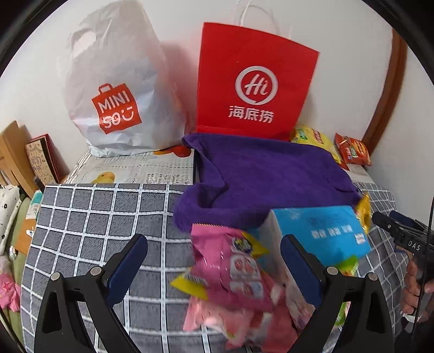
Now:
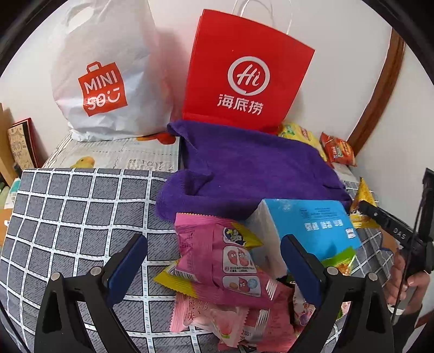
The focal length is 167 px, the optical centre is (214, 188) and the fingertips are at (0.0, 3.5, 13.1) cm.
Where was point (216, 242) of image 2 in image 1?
[224, 251]
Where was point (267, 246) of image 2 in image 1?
[275, 254]
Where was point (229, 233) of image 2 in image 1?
[238, 243]
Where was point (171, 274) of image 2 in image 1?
[186, 280]
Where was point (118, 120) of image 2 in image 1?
[135, 136]
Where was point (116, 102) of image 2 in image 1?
[130, 120]
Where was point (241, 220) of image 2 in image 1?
[252, 229]
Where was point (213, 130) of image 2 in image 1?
[226, 141]
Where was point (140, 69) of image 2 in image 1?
[150, 88]
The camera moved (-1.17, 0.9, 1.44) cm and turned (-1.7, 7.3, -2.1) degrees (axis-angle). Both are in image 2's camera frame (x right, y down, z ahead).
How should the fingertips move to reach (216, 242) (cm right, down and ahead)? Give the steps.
Same point in image 1: (224, 251)
Lens distortion: too large to triangulate
Depth by eye ≈ 11.9 cm
Right of the camera ≈ 0.2 cm
Down from the camera ≈ 4.0 cm
Offset = (right, down, depth) − fingertips = (0.2, 4.0, 11.9) − (0.0, 3.5, 13.1) = (0.2, 0.5, -1.2) cm
Between the fingers? yes
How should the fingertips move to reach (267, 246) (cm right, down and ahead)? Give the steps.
Same point in image 1: (275, 254)
Lens distortion: too large to triangulate
Depth by eye ≈ 15.9 cm
Right of the camera ≈ 5.5 cm
Down from the camera ≈ 6.0 cm
Offset = (right, down, depth) − fingertips = (5.5, 6.0, 15.9) − (0.0, 3.5, 13.1) = (5.5, 2.5, 2.8) cm
Between the fingers? no
